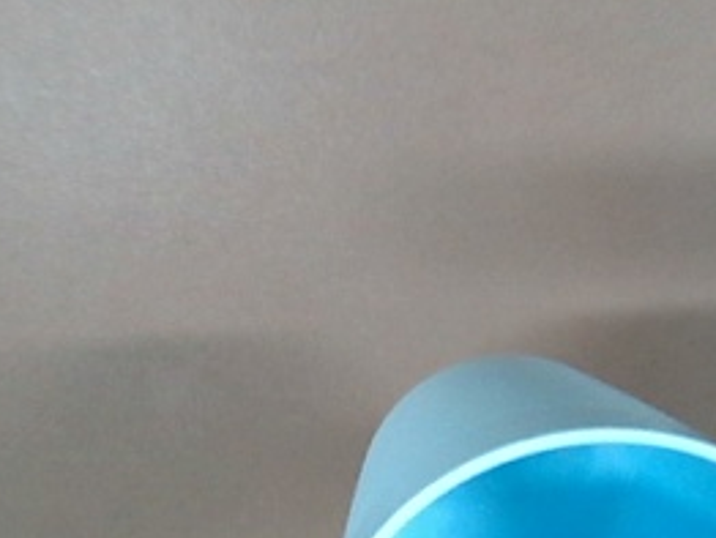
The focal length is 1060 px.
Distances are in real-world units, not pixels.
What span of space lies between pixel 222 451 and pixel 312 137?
0.321 feet

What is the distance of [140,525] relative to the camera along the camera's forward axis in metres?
0.33

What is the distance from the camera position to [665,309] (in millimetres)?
307

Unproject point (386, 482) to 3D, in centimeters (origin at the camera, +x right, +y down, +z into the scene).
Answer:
(0.4, 3.1, 15.5)

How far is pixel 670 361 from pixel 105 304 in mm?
168

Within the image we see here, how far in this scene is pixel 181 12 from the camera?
304mm

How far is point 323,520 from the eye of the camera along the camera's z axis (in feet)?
1.05

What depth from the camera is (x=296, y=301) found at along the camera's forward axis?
31.3cm

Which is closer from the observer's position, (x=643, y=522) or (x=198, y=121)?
(x=643, y=522)

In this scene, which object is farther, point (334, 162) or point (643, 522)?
point (334, 162)

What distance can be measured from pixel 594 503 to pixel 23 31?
0.21 m

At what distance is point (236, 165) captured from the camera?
30.9 centimetres

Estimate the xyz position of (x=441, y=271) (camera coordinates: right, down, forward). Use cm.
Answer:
(2.4, 0.1, 30.9)

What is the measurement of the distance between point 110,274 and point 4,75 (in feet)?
0.21

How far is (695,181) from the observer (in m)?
0.30

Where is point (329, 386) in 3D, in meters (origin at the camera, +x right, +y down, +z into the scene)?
(-0.008, 0.035, 0.316)

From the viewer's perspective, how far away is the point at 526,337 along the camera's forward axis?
0.31m

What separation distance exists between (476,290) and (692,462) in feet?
0.39

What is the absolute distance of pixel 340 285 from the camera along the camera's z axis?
312 mm
